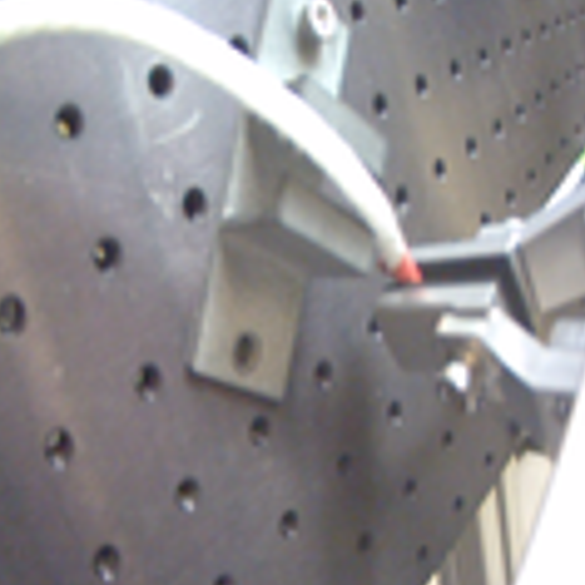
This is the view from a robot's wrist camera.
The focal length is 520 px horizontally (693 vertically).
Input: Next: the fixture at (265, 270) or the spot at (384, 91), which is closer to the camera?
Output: the fixture at (265, 270)
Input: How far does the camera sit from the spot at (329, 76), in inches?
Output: 6.0 inches
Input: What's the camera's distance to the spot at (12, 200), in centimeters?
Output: 10.2 centimeters
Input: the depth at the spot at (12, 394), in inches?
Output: 4.0 inches
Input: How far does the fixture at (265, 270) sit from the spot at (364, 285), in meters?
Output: 0.042 meters
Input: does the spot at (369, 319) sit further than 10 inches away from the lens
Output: no
